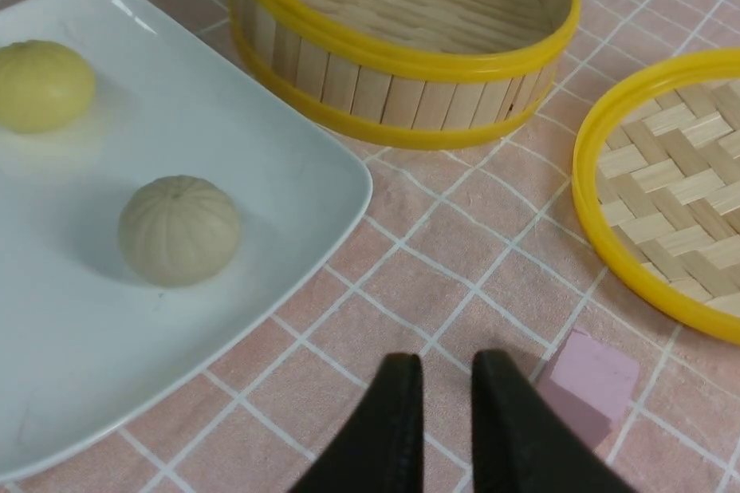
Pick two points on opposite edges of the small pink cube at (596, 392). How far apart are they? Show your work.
True size ≈ 3.7 cm
Opposite edges: (550, 360), (624, 412)
Size in the image = √((624 − 550)² + (412 − 360)²) = 90 px
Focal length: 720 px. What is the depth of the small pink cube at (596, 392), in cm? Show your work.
Distance = focal length × true size ÷ size in the image = 720 × 3.7 ÷ 90 = 29.6 cm
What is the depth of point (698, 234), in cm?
42.6
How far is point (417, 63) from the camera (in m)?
0.391
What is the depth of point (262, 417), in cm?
30.7
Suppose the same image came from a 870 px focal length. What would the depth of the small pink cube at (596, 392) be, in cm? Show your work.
Distance = focal length × true size ÷ size in the image = 870 × 3.7 ÷ 90 = 35.8 cm
